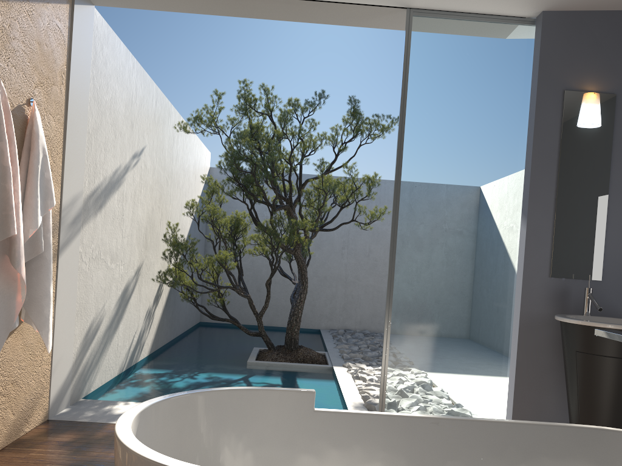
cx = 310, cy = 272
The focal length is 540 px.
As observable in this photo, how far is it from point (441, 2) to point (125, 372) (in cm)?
431

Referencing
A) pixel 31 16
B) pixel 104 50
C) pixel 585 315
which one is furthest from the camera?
pixel 104 50

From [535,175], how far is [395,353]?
154cm

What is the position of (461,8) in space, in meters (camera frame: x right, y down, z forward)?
(1.03, -1.79, 3.66)

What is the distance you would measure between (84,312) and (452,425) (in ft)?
10.4

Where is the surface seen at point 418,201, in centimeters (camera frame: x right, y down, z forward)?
(75, -49, 374)

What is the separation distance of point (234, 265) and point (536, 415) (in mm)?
3468

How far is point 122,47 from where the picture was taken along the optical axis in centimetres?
466

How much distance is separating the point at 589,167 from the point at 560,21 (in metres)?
1.01

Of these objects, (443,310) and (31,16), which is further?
(443,310)

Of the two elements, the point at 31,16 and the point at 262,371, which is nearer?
the point at 31,16

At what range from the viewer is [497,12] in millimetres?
3676

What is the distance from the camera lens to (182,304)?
7942 mm

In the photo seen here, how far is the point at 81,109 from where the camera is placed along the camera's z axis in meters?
3.88

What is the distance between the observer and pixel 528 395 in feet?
12.1

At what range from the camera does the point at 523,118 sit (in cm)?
375

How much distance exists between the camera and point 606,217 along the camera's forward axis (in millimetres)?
3655

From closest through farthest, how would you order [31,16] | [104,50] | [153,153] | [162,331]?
[31,16]
[104,50]
[153,153]
[162,331]

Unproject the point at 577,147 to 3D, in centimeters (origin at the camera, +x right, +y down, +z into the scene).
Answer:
(180, -85, 364)

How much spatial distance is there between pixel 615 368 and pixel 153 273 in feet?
15.7

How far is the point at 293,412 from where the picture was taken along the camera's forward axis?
206 cm

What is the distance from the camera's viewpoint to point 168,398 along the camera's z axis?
1832mm

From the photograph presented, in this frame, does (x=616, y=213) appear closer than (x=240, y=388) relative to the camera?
No
